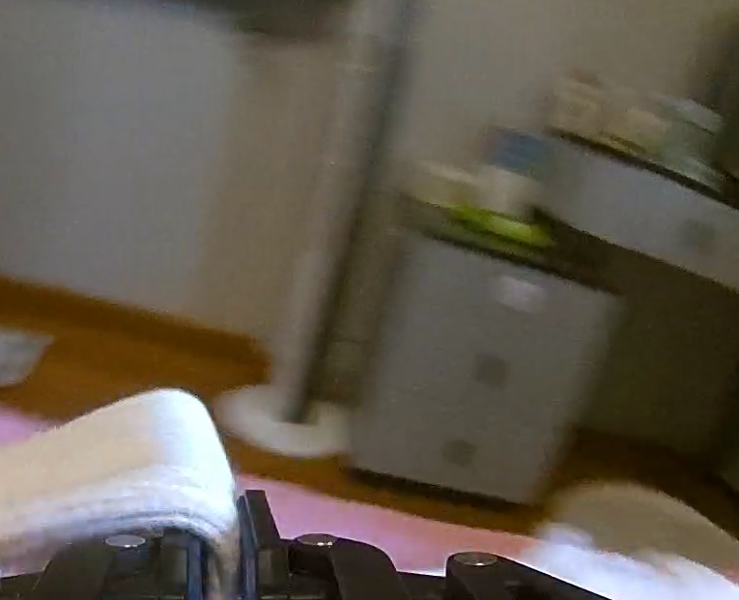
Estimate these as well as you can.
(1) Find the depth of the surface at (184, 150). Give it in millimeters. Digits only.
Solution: 1616
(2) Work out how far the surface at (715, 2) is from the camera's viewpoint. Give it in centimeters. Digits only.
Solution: 151.4
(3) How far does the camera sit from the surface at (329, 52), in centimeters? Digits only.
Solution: 157.3
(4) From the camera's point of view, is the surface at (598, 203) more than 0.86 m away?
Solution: yes
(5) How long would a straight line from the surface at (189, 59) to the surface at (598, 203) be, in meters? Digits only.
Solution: 0.938
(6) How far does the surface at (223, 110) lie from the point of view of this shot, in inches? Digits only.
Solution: 62.8
